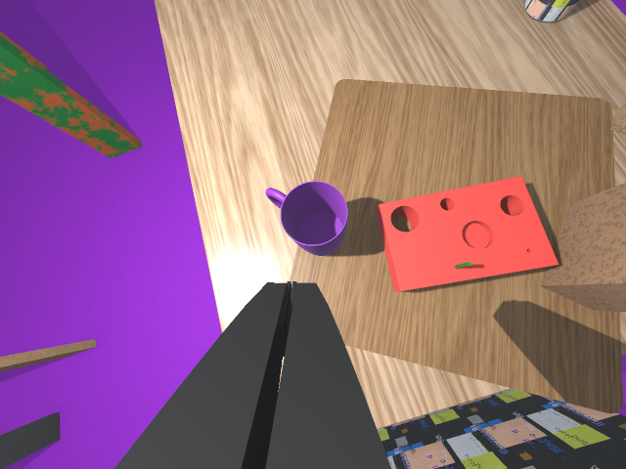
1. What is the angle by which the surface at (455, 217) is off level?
Approx. 0°.
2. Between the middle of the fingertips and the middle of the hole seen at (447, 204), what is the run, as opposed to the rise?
Approx. 0.184 metres.
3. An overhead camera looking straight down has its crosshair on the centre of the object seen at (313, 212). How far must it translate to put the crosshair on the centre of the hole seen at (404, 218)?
Approx. 0.107 metres.
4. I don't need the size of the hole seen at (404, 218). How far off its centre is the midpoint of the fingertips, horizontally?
Approx. 0.134 metres.
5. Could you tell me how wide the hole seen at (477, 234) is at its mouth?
Approx. 0.034 metres.
